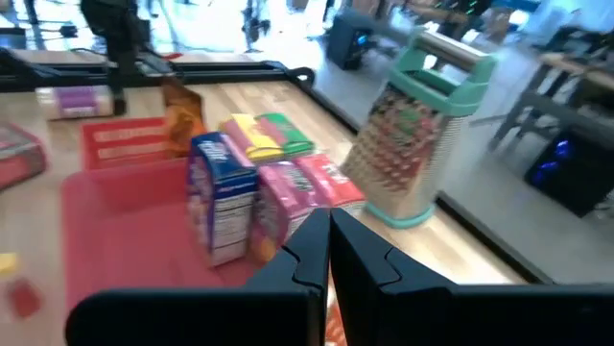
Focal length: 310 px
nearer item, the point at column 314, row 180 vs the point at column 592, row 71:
The point at column 314, row 180.
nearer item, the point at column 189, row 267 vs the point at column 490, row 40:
The point at column 189, row 267.
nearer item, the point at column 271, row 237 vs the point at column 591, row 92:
The point at column 271, row 237.
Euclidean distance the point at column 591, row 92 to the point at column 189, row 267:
2.89m.
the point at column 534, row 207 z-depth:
2.14m.
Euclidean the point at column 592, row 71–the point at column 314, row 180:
2.69m.
